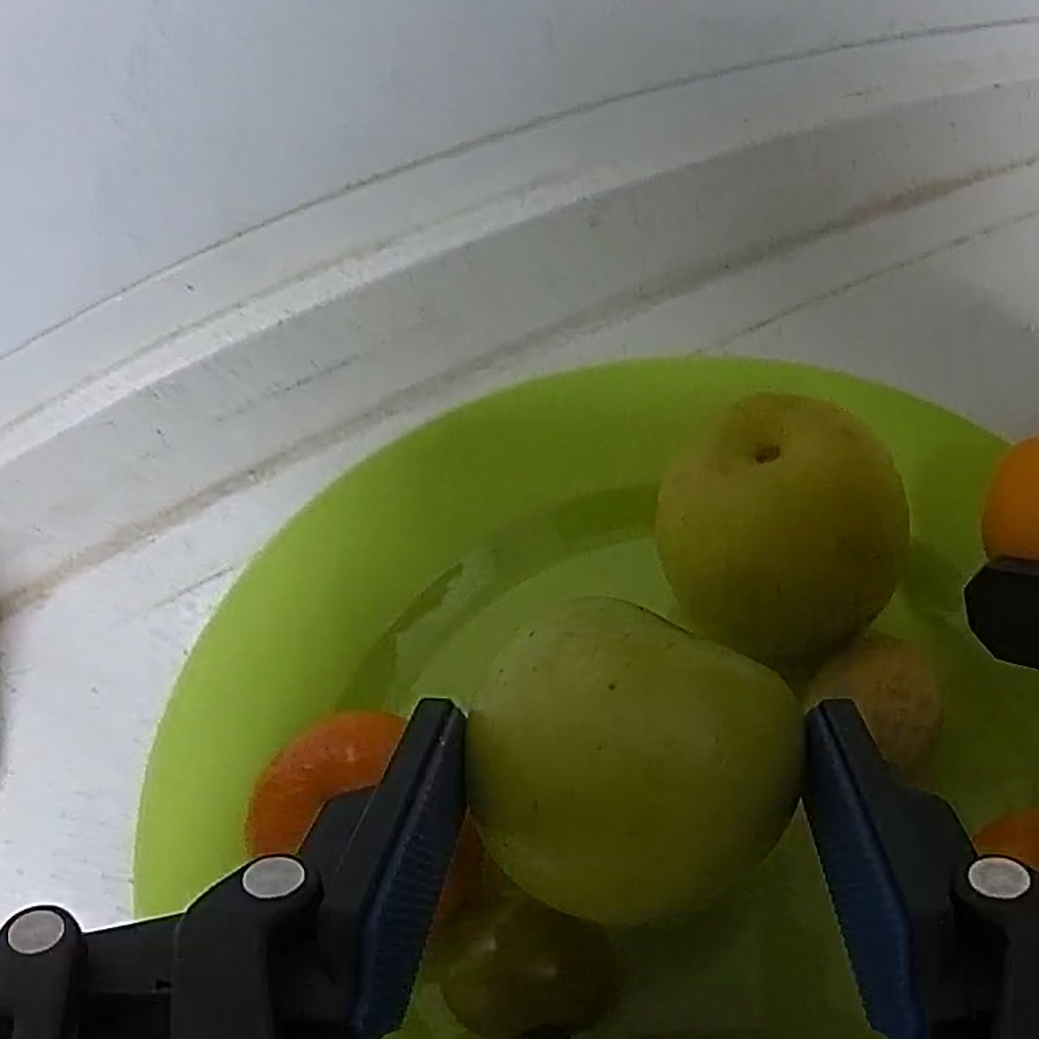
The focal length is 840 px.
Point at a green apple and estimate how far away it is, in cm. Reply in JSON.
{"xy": [631, 750], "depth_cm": 9.7}
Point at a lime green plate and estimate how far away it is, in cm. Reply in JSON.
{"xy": [396, 585], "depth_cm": 18.0}
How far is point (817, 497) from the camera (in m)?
0.144
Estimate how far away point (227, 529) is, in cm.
21.1
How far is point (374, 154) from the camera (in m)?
0.196
